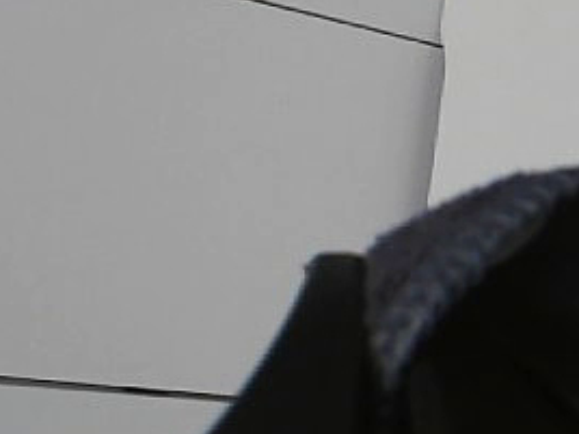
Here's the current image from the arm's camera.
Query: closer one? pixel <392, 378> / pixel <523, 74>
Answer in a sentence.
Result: Pixel <392, 378> is nearer.
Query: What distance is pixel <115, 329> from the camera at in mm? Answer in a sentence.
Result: I'd estimate 1017 mm.
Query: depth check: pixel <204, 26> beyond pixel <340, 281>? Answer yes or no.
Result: Yes
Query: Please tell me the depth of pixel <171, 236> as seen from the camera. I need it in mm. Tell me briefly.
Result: Roughly 1038 mm.
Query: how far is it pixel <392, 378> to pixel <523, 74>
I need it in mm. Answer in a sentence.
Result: They're about 940 mm apart.
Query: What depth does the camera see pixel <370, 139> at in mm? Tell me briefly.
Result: About 1116 mm.
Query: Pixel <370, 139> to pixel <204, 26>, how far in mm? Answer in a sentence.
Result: That's roughly 211 mm.
